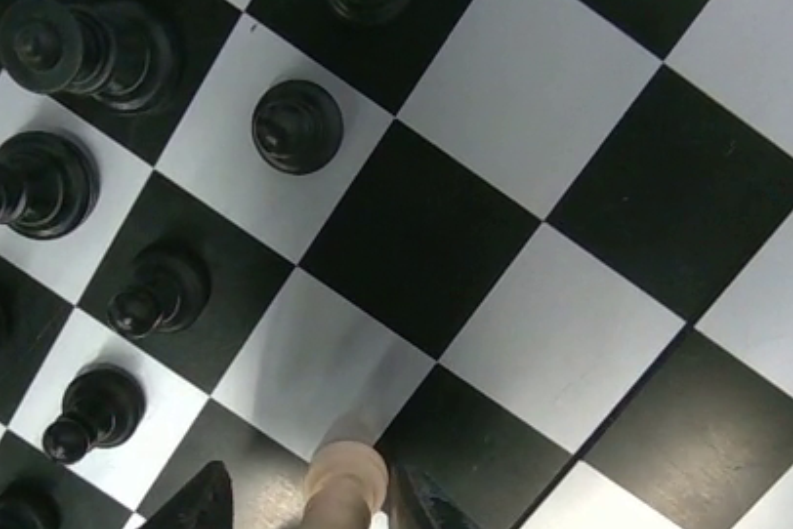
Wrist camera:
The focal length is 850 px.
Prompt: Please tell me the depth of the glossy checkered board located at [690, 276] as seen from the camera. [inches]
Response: About 5.8in

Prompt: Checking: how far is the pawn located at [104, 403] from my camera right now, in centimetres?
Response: About 16.4cm

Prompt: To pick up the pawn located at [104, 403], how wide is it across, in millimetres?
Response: About 15mm

